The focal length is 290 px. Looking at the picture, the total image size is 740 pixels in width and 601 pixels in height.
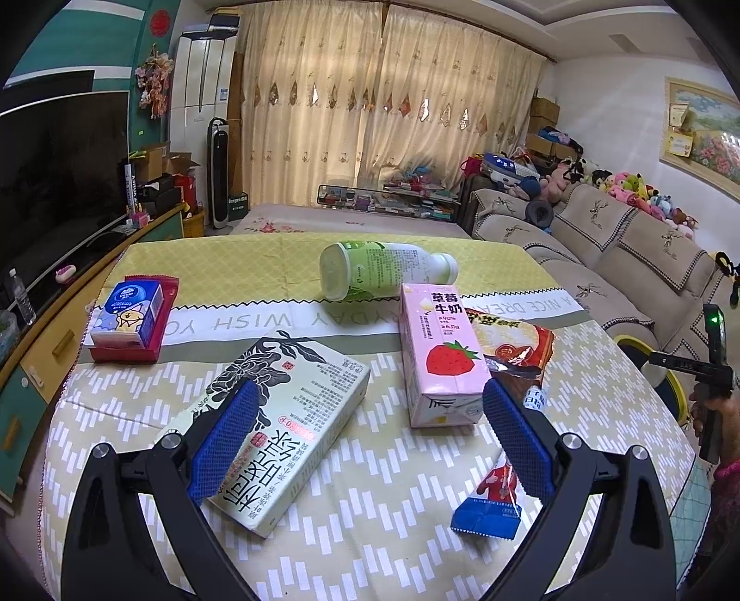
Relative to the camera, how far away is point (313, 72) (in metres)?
1.954

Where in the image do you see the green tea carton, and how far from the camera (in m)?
[296, 407], 0.142 m

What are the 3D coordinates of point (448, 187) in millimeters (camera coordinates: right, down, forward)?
(838, -1211, 2649)

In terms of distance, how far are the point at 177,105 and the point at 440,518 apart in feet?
8.841

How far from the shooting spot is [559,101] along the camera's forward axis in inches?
73.96

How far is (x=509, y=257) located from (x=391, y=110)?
8.473 feet

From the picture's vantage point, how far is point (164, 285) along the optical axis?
245mm

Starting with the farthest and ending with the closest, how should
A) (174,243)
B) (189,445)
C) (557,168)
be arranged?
(557,168) > (174,243) > (189,445)

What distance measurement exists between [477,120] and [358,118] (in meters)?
1.202

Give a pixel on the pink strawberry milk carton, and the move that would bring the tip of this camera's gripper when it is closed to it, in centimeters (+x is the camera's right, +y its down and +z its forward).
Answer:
(440, 352), offset (4.9, -0.4, 5.1)

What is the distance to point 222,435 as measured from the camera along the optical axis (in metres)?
0.080

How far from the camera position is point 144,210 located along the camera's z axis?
1.325 meters

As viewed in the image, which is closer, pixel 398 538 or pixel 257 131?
pixel 398 538

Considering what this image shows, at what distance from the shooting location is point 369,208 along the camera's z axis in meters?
2.427

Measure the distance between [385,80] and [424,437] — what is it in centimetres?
291.1

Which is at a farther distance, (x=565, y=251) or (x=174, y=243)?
(x=565, y=251)

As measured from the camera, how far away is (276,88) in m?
1.988

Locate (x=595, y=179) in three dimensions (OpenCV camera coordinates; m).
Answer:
(1.841, -1.015, 1.556)

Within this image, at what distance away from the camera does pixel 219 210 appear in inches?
81.19
